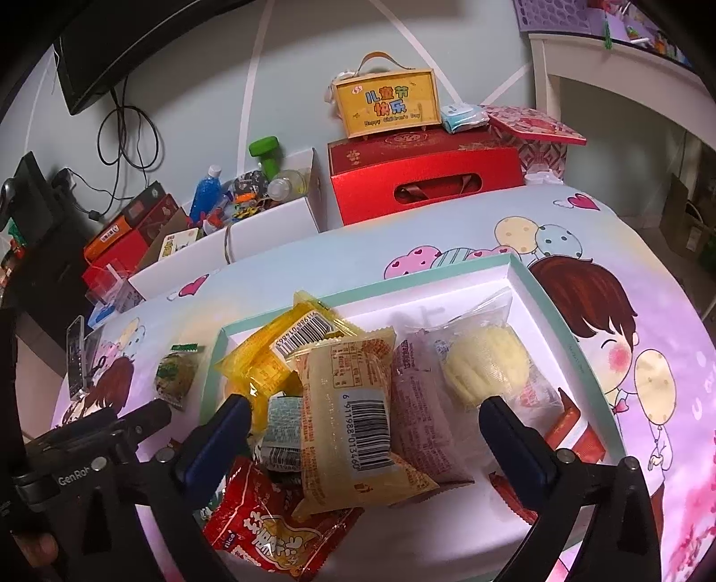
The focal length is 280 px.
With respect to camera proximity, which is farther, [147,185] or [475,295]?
[147,185]

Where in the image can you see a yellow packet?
(278,354)

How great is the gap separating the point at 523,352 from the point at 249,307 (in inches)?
10.85

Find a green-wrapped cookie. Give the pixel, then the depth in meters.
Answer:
[177,374], 0.236 meters

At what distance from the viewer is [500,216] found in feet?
0.948

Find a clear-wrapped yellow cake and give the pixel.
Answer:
(483, 367)

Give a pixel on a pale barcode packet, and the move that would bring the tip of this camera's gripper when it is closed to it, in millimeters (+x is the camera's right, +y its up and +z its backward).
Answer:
[354,417], offset (-5, -8, 13)

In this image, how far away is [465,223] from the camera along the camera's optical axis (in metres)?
0.302

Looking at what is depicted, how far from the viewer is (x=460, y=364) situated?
16.4 cm

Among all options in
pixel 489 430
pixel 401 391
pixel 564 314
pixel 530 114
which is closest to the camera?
pixel 489 430

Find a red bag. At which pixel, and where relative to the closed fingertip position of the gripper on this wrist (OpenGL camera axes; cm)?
(269,524), offset (-5.0, -7.3, 2.1)

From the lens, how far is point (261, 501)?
11.5 centimetres

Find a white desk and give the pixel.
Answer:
(604,67)

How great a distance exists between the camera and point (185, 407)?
9.04 inches

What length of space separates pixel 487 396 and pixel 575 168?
0.947m

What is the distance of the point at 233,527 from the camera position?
0.342 ft

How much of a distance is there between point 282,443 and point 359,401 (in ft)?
0.187

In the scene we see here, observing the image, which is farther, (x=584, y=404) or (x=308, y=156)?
(x=308, y=156)

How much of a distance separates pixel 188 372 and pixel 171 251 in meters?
0.378

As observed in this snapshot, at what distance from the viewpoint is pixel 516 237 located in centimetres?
25.9

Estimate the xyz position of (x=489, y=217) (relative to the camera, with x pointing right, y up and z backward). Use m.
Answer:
(0.154, 0.120, -0.294)

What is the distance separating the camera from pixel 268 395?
0.176 meters

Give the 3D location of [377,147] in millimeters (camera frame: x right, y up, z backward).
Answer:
(28, 309, -437)
